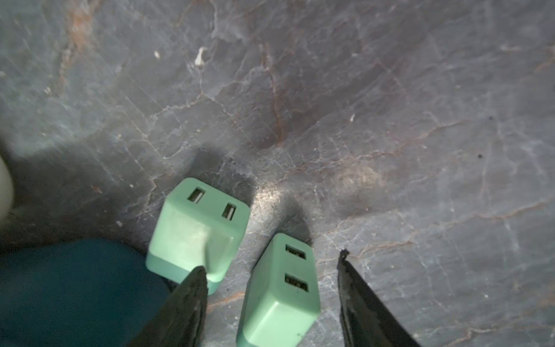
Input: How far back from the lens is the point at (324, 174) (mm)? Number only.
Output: 106
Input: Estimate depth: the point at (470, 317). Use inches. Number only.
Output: 6
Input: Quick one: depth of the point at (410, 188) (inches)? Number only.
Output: 4
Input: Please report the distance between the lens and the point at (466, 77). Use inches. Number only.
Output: 3
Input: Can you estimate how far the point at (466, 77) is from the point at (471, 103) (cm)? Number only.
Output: 1
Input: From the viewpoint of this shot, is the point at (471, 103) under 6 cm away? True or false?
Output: False
